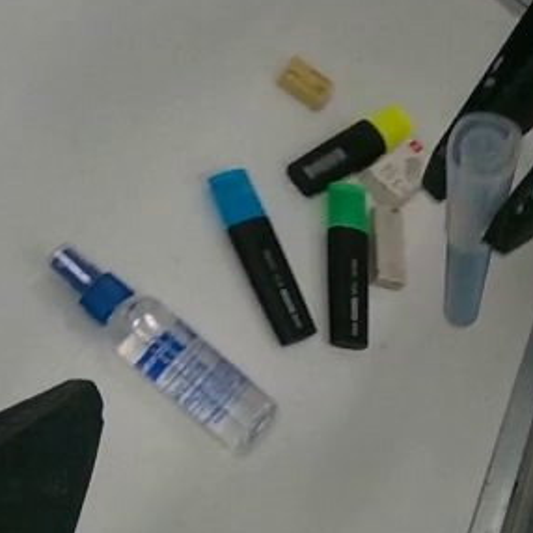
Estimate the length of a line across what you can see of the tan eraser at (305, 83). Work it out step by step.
Physical span ≈ 3.4 cm
Edges: (283, 67), (326, 99)
Span in pixels = sqrt((326 - 283)^2 + (99 - 67)^2) = 54 px
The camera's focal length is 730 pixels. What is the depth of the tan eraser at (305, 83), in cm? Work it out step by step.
Depth = focal length * physical span / span in pixels = 730 * 3.4 / 54 = 46.0 cm
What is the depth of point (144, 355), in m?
0.348
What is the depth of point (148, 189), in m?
0.401
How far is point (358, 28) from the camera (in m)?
0.534
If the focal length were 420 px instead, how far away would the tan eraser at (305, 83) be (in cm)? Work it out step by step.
Depth = focal length * physical span / span in pixels = 420 * 3.4 / 54 = 26.4 cm
